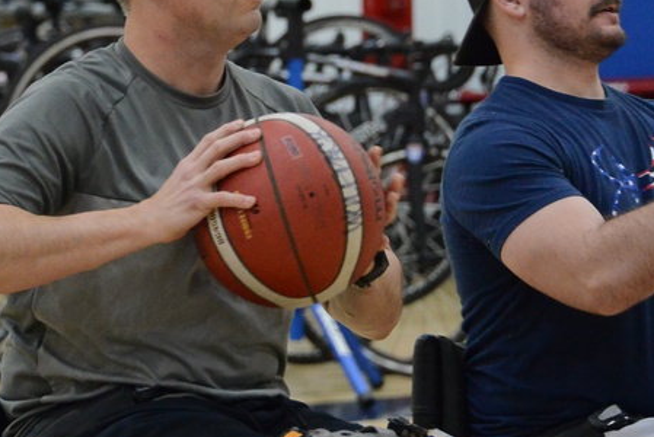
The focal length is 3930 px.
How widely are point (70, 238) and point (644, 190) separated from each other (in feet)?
4.11

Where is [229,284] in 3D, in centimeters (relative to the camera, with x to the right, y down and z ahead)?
(-11, 8, 458)

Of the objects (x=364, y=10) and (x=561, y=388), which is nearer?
(x=561, y=388)

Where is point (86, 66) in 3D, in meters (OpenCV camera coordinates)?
(-0.30, -0.19, 4.92)

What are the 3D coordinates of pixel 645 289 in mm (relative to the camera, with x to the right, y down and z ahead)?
(404, 90, 4977)

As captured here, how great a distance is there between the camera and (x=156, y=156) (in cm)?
483

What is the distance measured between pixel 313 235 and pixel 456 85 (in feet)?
29.1

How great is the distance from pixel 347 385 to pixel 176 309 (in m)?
8.73

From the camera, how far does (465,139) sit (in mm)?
5462

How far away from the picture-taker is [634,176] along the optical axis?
5461 millimetres

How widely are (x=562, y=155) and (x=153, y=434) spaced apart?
3.28 feet

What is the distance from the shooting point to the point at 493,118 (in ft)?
17.9

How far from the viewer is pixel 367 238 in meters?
4.65

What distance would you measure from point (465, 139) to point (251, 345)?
2.30 feet

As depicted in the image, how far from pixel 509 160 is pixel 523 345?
268mm

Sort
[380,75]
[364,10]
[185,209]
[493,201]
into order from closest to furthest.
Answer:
[185,209] < [493,201] < [380,75] < [364,10]

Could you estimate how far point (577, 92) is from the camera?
561 centimetres

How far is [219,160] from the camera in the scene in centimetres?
450

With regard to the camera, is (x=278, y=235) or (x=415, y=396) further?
(x=415, y=396)

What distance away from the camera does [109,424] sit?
465 cm

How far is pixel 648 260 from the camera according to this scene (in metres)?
4.94

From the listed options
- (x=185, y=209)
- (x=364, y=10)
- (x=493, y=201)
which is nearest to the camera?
(x=185, y=209)
